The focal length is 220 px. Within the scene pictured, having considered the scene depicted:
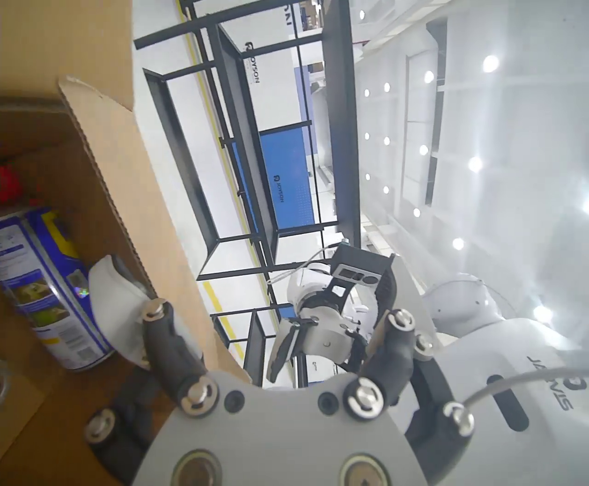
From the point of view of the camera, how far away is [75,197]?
0.188 m

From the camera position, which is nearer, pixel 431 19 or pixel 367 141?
pixel 431 19

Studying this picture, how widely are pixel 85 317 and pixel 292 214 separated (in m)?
3.113

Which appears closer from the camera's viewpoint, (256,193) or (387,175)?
(256,193)

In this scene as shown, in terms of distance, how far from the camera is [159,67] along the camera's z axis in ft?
5.312

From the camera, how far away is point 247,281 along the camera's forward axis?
312.2cm

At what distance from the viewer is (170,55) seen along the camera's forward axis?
179.9cm

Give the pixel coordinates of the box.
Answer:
(111,194)

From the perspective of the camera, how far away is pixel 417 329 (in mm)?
85

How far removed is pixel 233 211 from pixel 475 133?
13.614 feet

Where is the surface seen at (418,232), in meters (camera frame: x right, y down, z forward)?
(3.253, -0.340, 5.168)

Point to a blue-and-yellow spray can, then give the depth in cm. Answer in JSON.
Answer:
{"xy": [41, 295], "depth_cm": 16.6}

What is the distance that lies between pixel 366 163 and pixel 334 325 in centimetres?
640.4

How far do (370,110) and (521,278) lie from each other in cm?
468.0

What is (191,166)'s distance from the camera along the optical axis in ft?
3.424

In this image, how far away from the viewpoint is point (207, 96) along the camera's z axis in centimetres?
257.4

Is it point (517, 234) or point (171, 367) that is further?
point (517, 234)

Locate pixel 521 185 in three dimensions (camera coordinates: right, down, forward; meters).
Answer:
(3.680, -0.939, 3.102)

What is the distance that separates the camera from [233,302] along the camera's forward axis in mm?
2738
